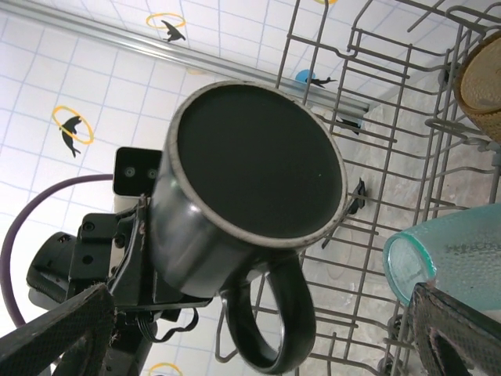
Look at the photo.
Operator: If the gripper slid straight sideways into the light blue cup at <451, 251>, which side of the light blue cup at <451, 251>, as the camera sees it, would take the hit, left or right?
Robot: left
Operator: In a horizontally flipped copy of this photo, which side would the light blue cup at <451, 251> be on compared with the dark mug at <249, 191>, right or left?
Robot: left
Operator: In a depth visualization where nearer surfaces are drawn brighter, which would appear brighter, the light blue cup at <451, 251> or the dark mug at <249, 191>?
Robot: the dark mug
